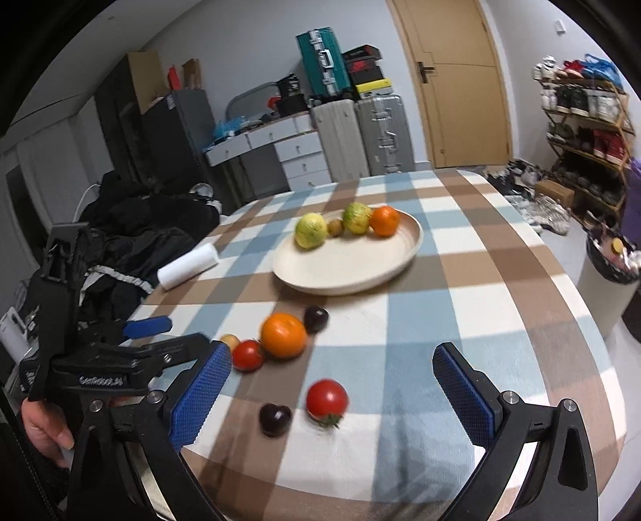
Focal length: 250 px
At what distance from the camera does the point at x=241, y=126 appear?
The point at x=241, y=126 sits about 180 cm away.
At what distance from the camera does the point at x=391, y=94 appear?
The point at x=391, y=94 sits about 138 cm away.
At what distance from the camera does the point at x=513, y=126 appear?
The point at x=513, y=126 sits about 156 cm away.
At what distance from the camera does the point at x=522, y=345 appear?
The point at x=522, y=345 sits about 16 cm away.
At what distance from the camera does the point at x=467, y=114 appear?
The point at x=467, y=114 sits about 166 cm away.
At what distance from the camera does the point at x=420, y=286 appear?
The point at x=420, y=286 sits about 25 cm away.
